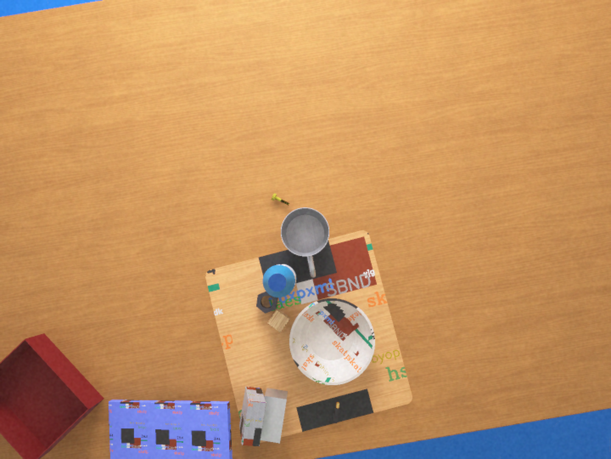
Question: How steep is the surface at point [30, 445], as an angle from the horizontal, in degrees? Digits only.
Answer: 90

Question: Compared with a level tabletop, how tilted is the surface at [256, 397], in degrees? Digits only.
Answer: 90

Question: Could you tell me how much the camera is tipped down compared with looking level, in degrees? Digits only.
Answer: 86

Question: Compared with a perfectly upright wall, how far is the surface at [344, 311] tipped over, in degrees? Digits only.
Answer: 42

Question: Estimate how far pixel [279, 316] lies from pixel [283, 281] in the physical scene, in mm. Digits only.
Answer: 139

